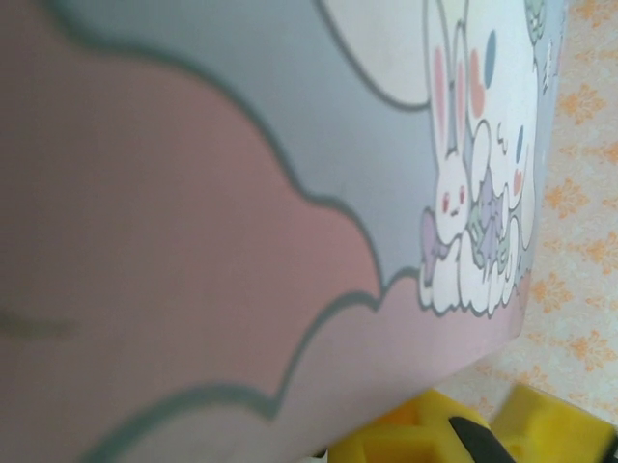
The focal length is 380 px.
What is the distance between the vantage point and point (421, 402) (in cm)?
6.7

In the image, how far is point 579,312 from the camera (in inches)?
21.41

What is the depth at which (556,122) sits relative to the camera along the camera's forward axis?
0.57m

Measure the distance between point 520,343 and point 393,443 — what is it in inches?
24.50

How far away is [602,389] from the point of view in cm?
52.8

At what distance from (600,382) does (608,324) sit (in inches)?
3.24

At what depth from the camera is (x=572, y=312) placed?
548 mm

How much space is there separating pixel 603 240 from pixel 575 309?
4.17 inches

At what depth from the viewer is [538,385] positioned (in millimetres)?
562

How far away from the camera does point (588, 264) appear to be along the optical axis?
1.780 ft

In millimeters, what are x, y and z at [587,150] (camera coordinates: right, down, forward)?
(415, -120, 551)

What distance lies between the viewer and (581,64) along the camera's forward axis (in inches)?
22.07

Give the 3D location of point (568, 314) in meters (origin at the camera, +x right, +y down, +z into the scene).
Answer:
(0.386, 0.121, 0.551)

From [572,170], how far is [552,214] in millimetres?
70

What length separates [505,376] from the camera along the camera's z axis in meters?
0.58

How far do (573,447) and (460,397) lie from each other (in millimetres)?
533

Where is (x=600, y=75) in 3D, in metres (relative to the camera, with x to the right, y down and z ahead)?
(0.431, -0.229, 0.549)
